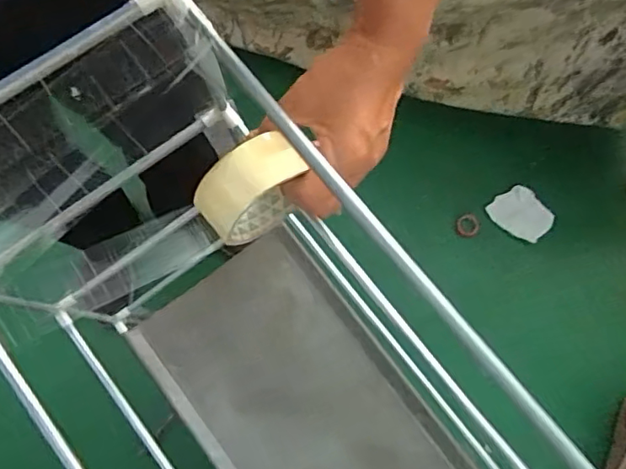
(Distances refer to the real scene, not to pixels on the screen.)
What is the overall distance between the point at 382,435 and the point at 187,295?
0.344 m

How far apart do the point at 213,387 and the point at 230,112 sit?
447mm

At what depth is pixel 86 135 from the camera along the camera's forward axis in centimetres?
32.8

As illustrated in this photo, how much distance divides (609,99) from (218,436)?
864 mm

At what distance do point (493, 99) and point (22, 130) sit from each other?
922 mm

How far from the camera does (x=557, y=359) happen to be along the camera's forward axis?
1.303 m

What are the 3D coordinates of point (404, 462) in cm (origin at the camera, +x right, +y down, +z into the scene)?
(12.9, 31.7, 77.7)

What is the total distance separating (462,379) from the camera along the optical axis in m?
1.085

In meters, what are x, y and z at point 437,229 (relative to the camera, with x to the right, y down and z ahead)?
(0.313, -0.014, 1.374)

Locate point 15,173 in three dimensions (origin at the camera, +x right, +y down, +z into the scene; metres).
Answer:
(-0.169, -0.035, 0.323)

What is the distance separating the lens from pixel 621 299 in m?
1.274

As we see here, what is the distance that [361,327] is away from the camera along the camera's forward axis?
81.3 cm

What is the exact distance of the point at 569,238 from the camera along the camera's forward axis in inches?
53.13

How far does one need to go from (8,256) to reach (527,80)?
85.3 cm

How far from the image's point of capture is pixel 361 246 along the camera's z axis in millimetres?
1141

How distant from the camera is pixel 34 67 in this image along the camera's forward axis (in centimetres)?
33.3

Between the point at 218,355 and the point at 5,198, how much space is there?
52.6 centimetres

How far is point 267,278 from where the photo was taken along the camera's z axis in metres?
0.828
